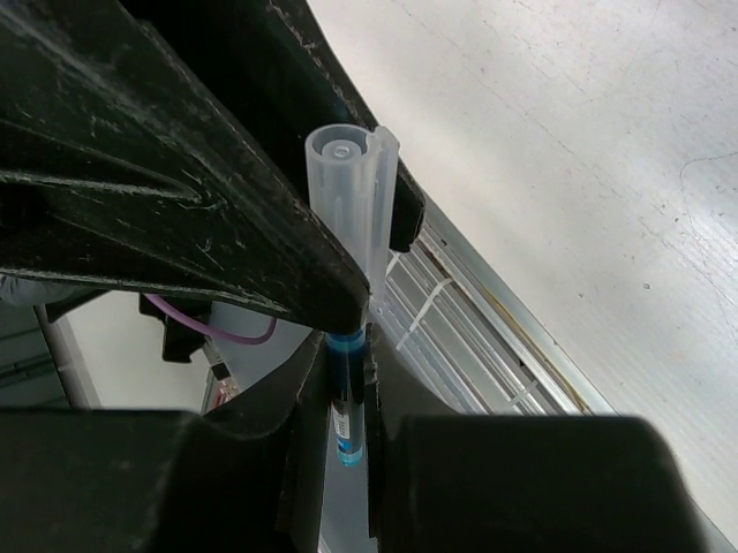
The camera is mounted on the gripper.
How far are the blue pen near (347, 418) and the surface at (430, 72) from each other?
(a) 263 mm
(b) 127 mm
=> (a) 263 mm
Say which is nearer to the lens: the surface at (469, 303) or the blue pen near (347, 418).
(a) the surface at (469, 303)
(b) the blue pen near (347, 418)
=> (b) the blue pen near (347, 418)
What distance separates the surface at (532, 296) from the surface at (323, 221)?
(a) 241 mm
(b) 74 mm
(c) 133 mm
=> (a) 241 mm
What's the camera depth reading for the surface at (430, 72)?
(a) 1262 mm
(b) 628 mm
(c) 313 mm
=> (c) 313 mm
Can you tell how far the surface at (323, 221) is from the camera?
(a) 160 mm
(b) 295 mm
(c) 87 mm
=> (c) 87 mm
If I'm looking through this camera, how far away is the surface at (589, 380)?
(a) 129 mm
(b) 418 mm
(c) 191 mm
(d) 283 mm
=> (d) 283 mm
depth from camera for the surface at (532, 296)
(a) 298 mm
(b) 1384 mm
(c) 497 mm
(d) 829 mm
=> (a) 298 mm
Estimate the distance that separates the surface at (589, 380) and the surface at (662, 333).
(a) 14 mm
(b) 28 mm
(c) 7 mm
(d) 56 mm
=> (d) 56 mm
